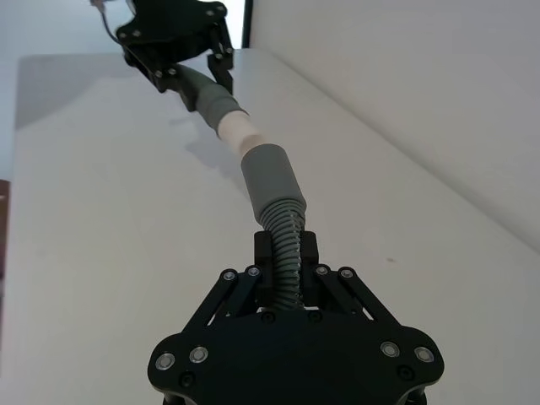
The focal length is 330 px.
Can you tell how far the spot at [23, 259] is from the camera?
A) 14.7 centimetres B) 29.7 centimetres
B
Let me know the depth of the spot at [50, 239].
A) 31.5 centimetres B) 3.1 centimetres C) 6.7 centimetres D) 14.6 centimetres
A
Estimate the camera's range to the spot at [462, 148].
A) 12.6 centimetres B) 41.7 centimetres C) 28.0 centimetres D) 18.8 centimetres
B
i need the depth for the spot at [286, 110]
A) 15.0 centimetres B) 28.1 centimetres C) 8.0 centimetres D) 52.7 centimetres
D
At what distance from the camera does the spot at [95, 265] appear?
A) 20.1 centimetres B) 9.3 centimetres C) 13.7 centimetres D) 29.6 centimetres
D
Please estimate how far the spot at [462, 148] lies from the spot at [286, 110].
A) 25.7 centimetres B) 14.8 centimetres C) 44.8 centimetres D) 8.5 centimetres
A
Need depth of the spot at [500, 256] from the camera.
A) 32.3 centimetres B) 20.8 centimetres C) 13.4 centimetres
A
